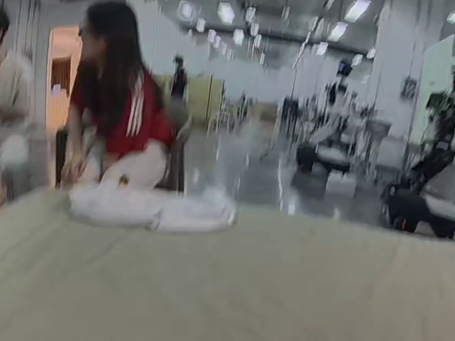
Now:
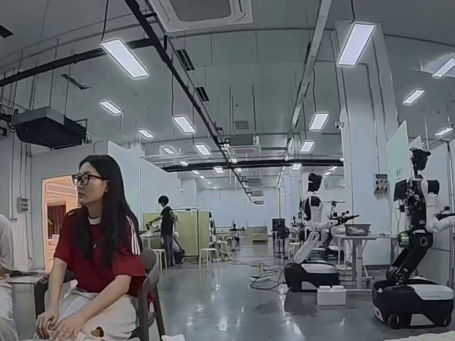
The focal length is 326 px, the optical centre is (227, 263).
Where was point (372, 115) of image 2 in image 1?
[416, 20]
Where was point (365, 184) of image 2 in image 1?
[392, 85]
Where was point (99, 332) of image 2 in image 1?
[124, 180]
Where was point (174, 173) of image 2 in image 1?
[189, 34]
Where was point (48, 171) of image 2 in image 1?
[57, 22]
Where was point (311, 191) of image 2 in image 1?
[339, 77]
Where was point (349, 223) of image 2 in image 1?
[372, 119]
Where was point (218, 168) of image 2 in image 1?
[238, 36]
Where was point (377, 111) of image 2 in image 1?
[422, 18]
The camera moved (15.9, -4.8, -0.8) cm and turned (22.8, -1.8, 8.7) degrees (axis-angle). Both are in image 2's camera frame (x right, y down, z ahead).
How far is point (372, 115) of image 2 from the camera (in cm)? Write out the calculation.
Match in image 1: (416, 20)
Lens distortion: too large to triangulate
Estimated depth ~ 535.1 cm
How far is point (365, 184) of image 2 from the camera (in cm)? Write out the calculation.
Match in image 1: (392, 85)
Lens distortion: too large to triangulate
Estimated depth ~ 550.0 cm
